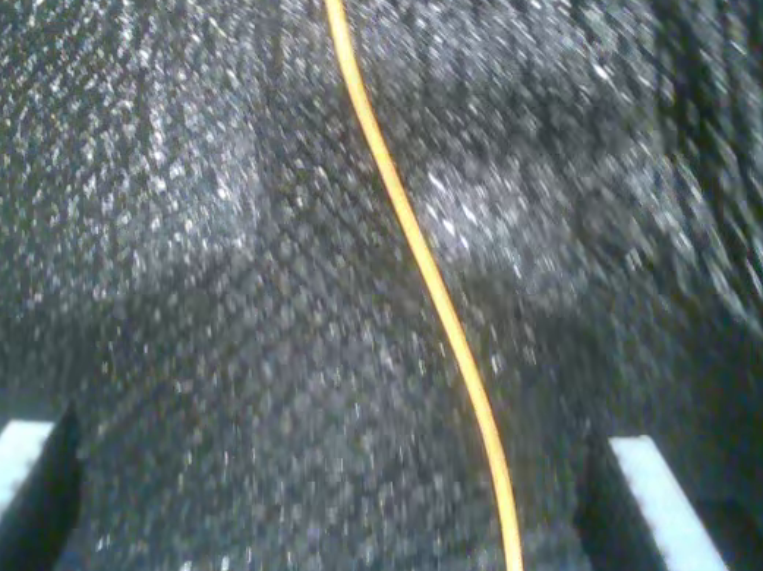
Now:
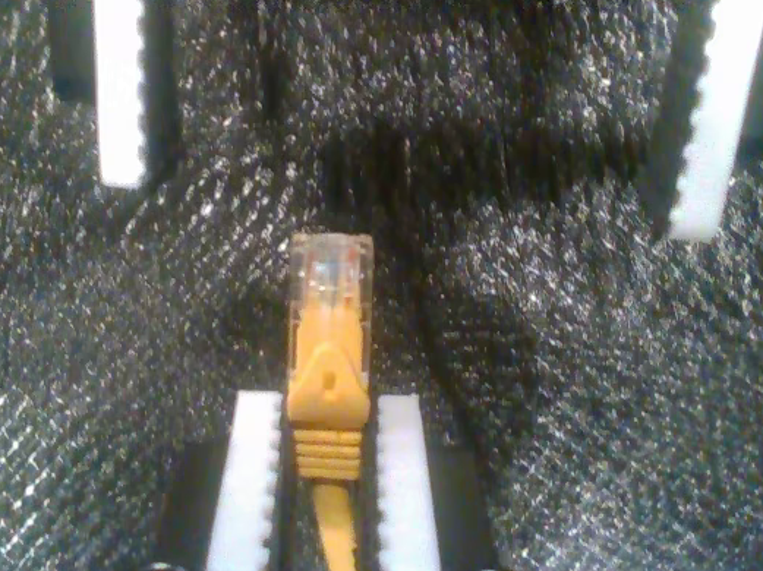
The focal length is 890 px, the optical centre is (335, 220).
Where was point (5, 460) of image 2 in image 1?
out of view
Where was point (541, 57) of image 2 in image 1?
out of view
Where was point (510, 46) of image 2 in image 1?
out of view
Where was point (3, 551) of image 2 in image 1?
out of view
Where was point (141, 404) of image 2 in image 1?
out of view
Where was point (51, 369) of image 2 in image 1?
out of view
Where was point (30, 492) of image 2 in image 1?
out of view
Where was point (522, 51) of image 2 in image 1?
out of view
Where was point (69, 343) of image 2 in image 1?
out of view
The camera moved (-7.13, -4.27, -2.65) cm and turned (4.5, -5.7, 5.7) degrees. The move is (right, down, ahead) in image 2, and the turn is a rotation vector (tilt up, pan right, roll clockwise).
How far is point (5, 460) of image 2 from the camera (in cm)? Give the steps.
In image 1: out of view, so can't triangulate
Depth: about 38.7 cm
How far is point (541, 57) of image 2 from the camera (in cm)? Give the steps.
In image 1: out of view, so can't triangulate
Depth: about 37.4 cm
